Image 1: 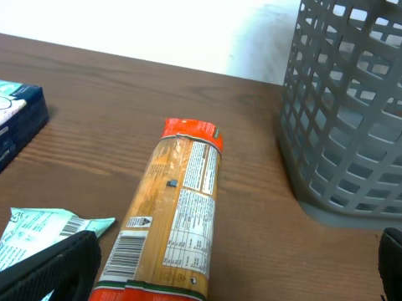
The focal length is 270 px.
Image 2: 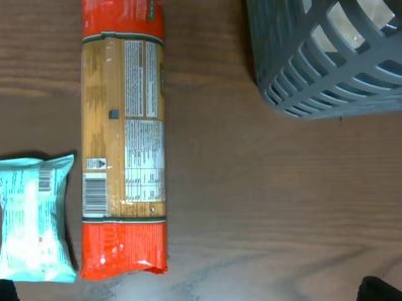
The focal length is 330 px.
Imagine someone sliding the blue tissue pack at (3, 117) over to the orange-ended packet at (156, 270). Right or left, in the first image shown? Right.
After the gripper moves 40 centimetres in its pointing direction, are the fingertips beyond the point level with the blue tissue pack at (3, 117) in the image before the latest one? Yes.
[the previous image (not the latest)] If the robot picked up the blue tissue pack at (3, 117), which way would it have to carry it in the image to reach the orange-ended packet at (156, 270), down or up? Down.
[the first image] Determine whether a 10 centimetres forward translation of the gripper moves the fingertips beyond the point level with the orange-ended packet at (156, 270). Yes.
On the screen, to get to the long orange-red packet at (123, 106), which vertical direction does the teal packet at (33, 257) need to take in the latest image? Up.
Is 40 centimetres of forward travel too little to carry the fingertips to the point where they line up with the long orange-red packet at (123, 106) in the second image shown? No.
